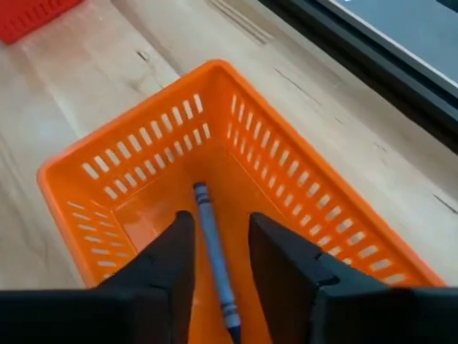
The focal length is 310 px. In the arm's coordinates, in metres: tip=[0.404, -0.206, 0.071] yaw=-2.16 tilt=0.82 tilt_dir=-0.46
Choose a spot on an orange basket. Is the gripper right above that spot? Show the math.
Orange basket: pixel (206, 134)
Spot straight below the gripper: (233, 261)
Error right in the image ≈ -0.013 m
Error up in the image ≈ 0.075 m
Image right, in the arm's axes = (cos(yaw), sin(yaw)) = (cos(-2.16), sin(-2.16)) = (-0.556, -0.831)
Image up, in the arm's axes = (-sin(yaw), cos(yaw)) = (0.831, -0.556)
Move = error right * image right + error up * image up = -0.013 * (-0.556, -0.831) + 0.075 * (0.831, -0.556) = (0.070, -0.031) m
New position = tip + move = (0.404, -0.206) + (0.070, -0.031) = (0.474, -0.237) m
Distance to move = sqrt(0.070^2 + (-0.031)^2) = 0.077 m
Lined up (within 0.02 m)? 0.077 >= 0.02, so no
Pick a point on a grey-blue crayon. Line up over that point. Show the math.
Grey-blue crayon: pixel (232, 319)
Spot straight below the gripper: (233, 261)
Error right in the image ≈ -0.002 m
Error up in the image ≈ -0.030 m
Image right, in the arm's axes = (cos(yaw), sin(yaw)) = (cos(-2.16), sin(-2.16)) = (-0.556, -0.831)
Image up, in the arm's axes = (-sin(yaw), cos(yaw)) = (0.831, -0.556)
Move = error right * image right + error up * image up = -0.002 * (-0.556, -0.831) + (-0.030) * (0.831, -0.556) = (-0.024, 0.018) m
New position = tip + move = (0.404, -0.206) + (-0.024, 0.018) = (0.380, -0.188) m
Distance to move = sqrt((-0.024)^2 + 0.018^2) = 0.030 m
Lined up before the move (within 0.02 m)? 0.030 >= 0.02, so no
